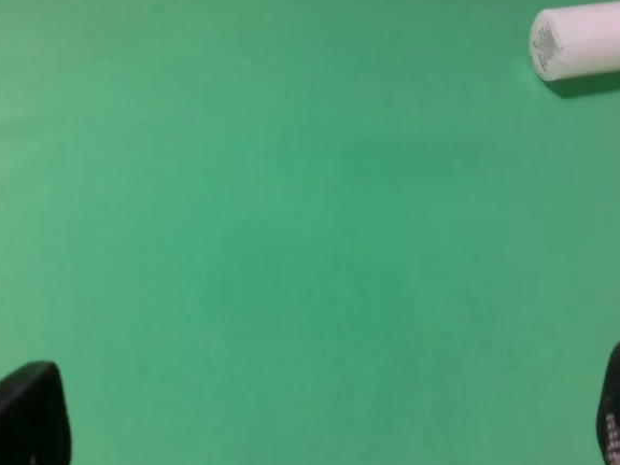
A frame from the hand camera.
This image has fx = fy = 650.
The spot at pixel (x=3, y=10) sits 0.496m from the camera.
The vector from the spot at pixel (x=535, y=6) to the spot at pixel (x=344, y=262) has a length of 0.288m.
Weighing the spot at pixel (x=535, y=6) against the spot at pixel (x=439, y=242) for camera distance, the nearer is the spot at pixel (x=439, y=242).
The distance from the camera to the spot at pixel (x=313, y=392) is 0.356m.
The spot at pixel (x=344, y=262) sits 0.400m from the camera.
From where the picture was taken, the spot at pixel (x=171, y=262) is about 0.393m away.
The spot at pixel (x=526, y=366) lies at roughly 0.372m from the camera.
